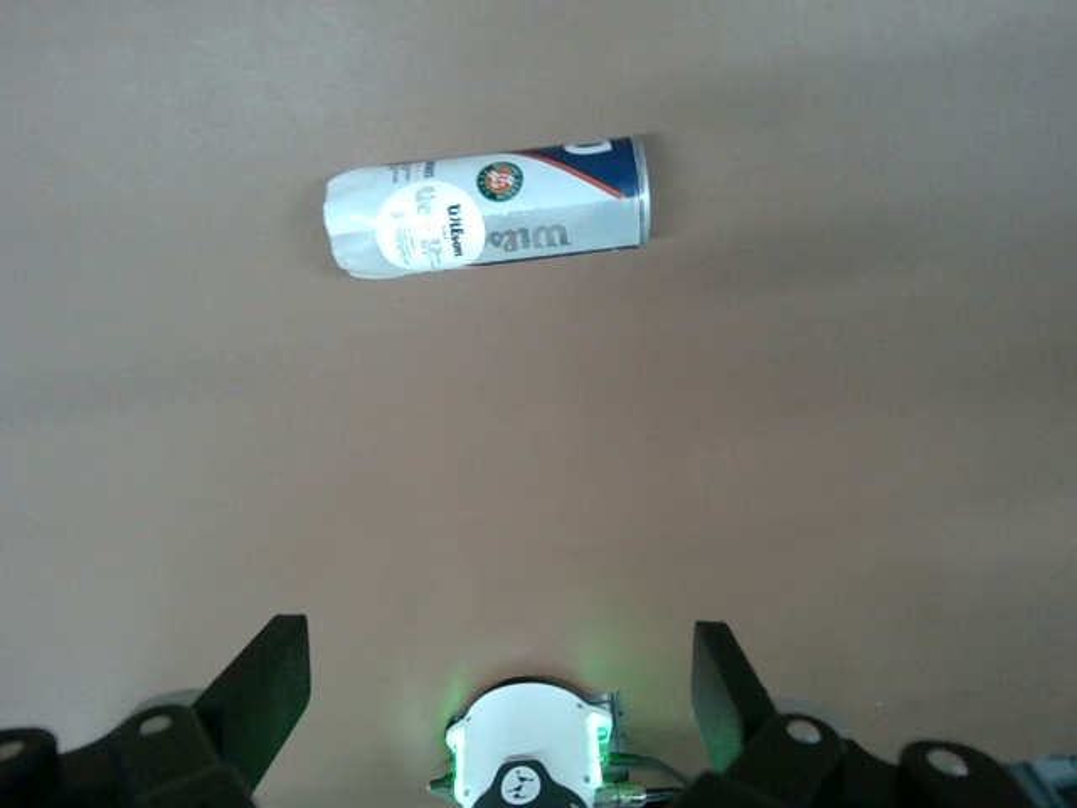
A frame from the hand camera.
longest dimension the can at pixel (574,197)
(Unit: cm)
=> That's around 21.0 centimeters.
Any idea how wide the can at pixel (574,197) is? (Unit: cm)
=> Maybe 6.8 centimeters.
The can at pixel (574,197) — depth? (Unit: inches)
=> Depth: 16.4 inches.
